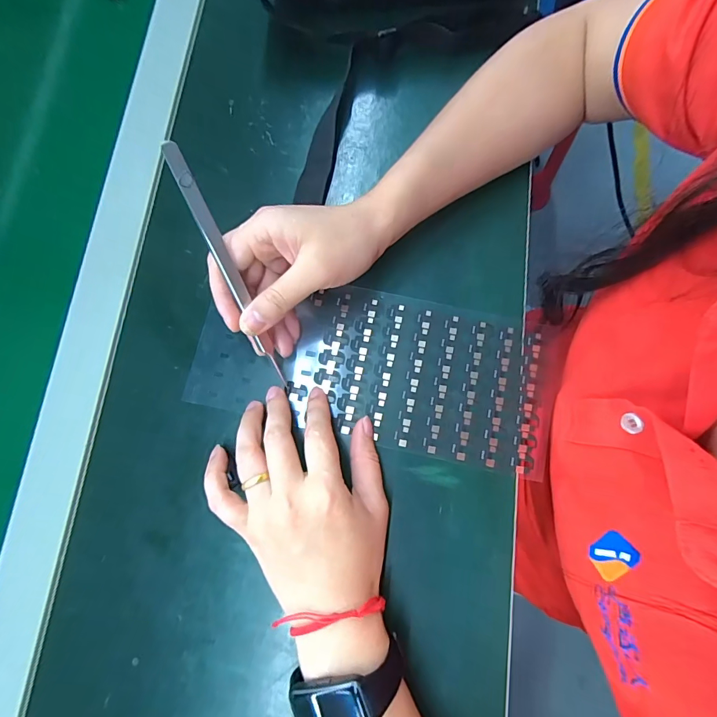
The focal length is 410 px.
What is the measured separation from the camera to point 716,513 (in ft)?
0.515

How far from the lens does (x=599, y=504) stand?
23.8 centimetres

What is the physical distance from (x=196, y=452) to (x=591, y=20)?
1.332 ft

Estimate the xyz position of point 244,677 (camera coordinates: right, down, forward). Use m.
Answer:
(-0.072, 0.202, 0.258)

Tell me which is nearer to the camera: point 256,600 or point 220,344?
point 256,600

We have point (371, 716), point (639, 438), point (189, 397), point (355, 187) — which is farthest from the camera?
point (355, 187)

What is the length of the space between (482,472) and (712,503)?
0.451 ft

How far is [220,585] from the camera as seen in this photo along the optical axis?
26.8 centimetres

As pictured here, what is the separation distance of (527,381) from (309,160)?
24.5cm

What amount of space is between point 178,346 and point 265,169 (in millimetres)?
160

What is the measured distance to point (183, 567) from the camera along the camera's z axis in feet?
0.878

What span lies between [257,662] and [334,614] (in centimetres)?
8.3

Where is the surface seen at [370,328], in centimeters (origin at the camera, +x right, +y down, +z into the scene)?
(0.9, -2.2, 30.6)

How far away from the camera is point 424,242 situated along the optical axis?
315 millimetres

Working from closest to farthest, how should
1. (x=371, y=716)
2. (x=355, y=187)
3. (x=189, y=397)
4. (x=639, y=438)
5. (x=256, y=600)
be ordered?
(x=371, y=716), (x=639, y=438), (x=256, y=600), (x=189, y=397), (x=355, y=187)

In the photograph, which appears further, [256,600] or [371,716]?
[256,600]

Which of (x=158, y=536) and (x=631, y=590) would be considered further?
(x=158, y=536)

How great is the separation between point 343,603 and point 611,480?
0.167 meters

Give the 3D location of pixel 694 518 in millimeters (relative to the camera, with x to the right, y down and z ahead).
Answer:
(131, 62, 159)

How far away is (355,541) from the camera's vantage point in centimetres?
22.8

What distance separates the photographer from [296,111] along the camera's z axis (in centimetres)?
34.7

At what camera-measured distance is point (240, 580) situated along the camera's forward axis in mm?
268

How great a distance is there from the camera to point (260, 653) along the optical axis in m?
0.260
